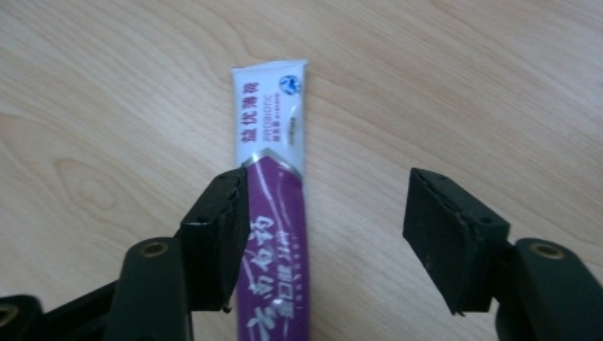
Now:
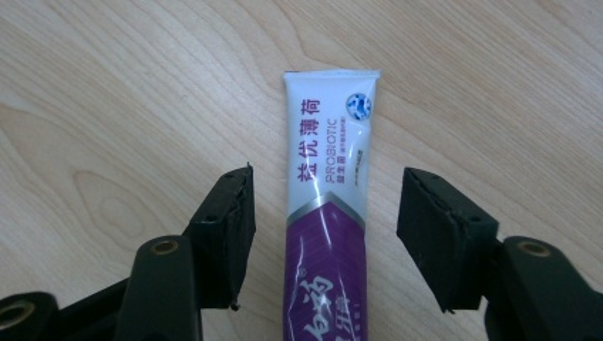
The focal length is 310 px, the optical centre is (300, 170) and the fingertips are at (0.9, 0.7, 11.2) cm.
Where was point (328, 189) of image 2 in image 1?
[266, 146]
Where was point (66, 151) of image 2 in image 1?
[49, 144]
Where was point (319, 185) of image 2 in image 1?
[258, 144]
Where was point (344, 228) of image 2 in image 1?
[282, 177]
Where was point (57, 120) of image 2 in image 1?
[43, 120]
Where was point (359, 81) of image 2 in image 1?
[290, 67]
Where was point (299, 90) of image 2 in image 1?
[242, 77]
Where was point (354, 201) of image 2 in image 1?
[290, 156]
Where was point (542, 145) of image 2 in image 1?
[450, 108]
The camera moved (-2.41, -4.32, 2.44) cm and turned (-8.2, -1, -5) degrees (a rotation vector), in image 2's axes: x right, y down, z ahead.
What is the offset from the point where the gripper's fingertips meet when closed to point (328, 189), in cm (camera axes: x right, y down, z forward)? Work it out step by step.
In image 1: (266, 146)
Lens distortion: small
With the camera's turn undone = (266, 146) rotated by (8.2, 1, 5) degrees = (275, 98)
Disparity in y = 98 - 189 = -91 px
Pixels from centre = 98 - 170 = -72 px
Depth = (focal length * move down - pixels from centre * move ahead) / disparity = (310 * (-4.32) - (-72) * 2.44) / (-91) = (-1339.2 - (-175.68)) / (-91) = -1163.52 / (-91) = 12.8 cm
Right of the camera = (x - centre x) * depth / focal length = (328 - 300) * 12.8 / 310 = 1.2 cm
Down from the camera = (y - centre y) * depth / focal length = (189 - 170) * 12.8 / 310 = 0.8 cm
Offset = (right, down, depth) - fingertips = (1.2, 0.8, 12.8) - (0.9, 0.7, 11.2) = (0.3, 0.1, 1.6) cm
Between the fingers? maybe
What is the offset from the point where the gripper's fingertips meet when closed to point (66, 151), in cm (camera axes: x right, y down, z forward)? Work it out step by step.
In image 1: (49, 144)
Lens distortion: small
With the camera's turn undone = (49, 144) rotated by (8.2, 1, 5) degrees = (56, 77)
Disparity in y = 77 - 151 = -74 px
Pixels from centre = 77 - 170 = -93 px
Depth = (focal length * move down - pixels from centre * move ahead) / disparity = (310 * (-4.32) - (-93) * 2.44) / (-74) = (-1339.2 - (-226.92)) / (-74) = -1112.28 / (-74) = 15.0 cm
Right of the camera ~ -11.5 cm
Down from the camera ~ -0.9 cm
Offset = (right, down, depth) - fingertips = (-11.5, -0.9, 15.0) - (0.9, 0.7, 11.2) = (-12.4, -1.6, 3.8) cm
Between the fingers? no
